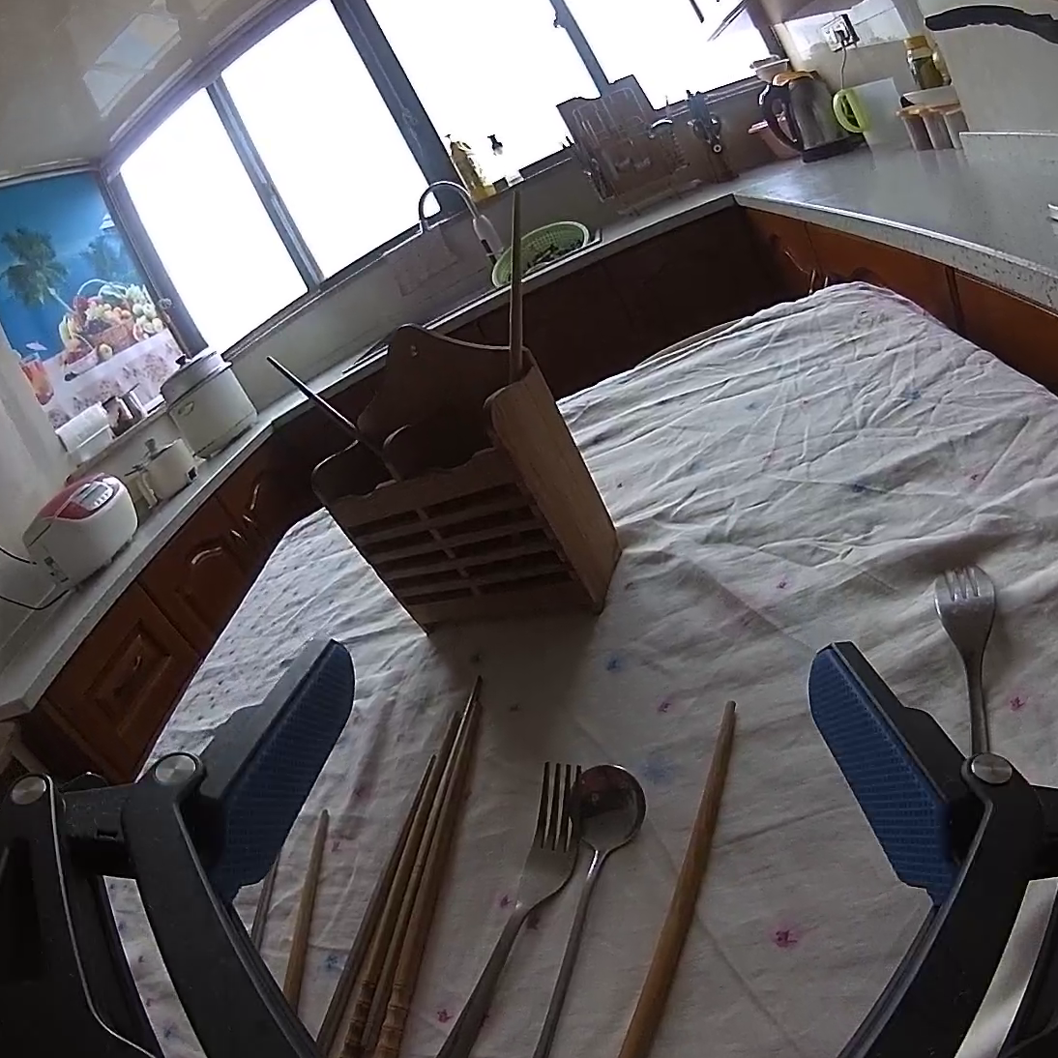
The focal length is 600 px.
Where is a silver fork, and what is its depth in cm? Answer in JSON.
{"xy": [551, 859], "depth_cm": 21.1}
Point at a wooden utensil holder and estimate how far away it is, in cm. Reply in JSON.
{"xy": [492, 531], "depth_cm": 32.8}
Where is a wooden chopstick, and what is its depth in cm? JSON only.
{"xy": [680, 915], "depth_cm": 16.8}
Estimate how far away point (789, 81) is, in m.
1.186
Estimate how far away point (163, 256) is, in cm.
206.0
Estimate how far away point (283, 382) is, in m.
2.167
